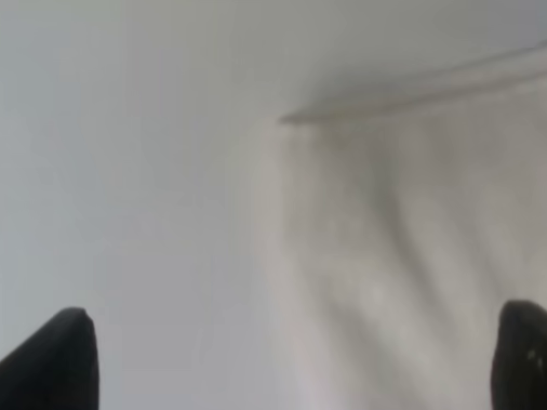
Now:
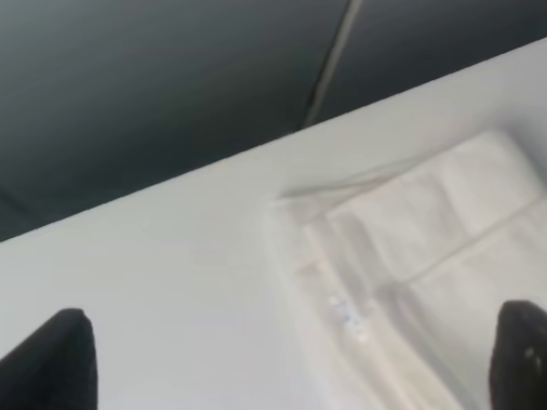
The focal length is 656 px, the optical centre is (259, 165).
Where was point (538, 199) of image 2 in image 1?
out of view
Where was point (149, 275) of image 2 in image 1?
[15, 156]
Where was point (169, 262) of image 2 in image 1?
[56, 135]
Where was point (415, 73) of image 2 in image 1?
out of view
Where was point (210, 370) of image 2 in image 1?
[120, 334]
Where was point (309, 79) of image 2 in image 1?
out of view
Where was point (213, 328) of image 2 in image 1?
[132, 262]
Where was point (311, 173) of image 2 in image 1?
out of view
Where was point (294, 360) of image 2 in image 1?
[266, 323]
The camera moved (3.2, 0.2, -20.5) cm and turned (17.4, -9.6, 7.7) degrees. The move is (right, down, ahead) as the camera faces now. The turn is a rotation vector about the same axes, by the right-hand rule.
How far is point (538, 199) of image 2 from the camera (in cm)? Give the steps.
Same point in image 1: out of view, so can't triangulate
Depth: about 44.5 cm
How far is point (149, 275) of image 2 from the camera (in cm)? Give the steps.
Same point in image 1: (15, 156)
Lens distortion: small
Corrected for the turn = (15, 156) rotated by (-17.4, 9.6, -7.7) degrees = (140, 382)
Shift in y = 382 - 275 = 107 px
Pixels from centre = 382 - 165 = 217 px
Depth = (focal length * move down - pixels from centre * move ahead) / shift = (656 * 0.2 - 217 * (-20.5)) / 107 = (131.2 - (-4448.5)) / 107 = 4579.7 / 107 = 42.8 cm
